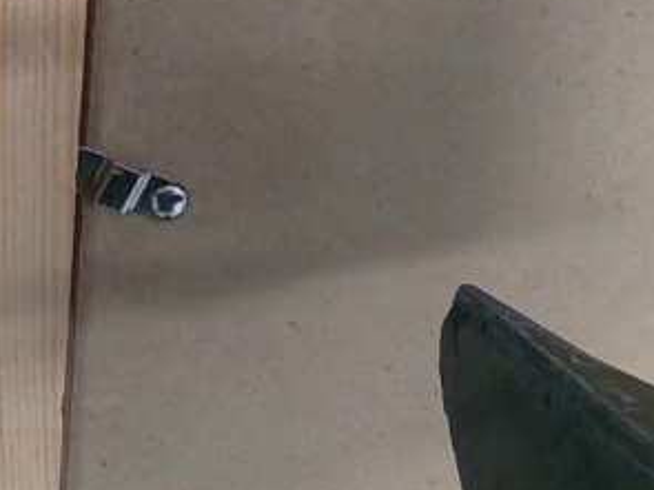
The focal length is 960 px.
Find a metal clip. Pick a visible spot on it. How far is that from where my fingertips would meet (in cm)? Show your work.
Where the fingertips would meet: pixel (170, 298), depth ≈ 14.9 cm
Metal clip: pixel (125, 189), depth ≈ 16.3 cm
Ahead = object depth − fingertip depth = 16.3 − 14.9 = 1.4 cm
Right of the fingertips ≈ -0.8 cm
Down from the fingertips ≈ -1.7 cm
Total distance = √(ahead² + right² + down²) = √(1.4² + (-0.8)² + (-1.7)²) = 2.3 cm
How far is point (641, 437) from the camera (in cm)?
8.6
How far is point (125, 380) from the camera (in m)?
0.182
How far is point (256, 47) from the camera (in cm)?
16.0
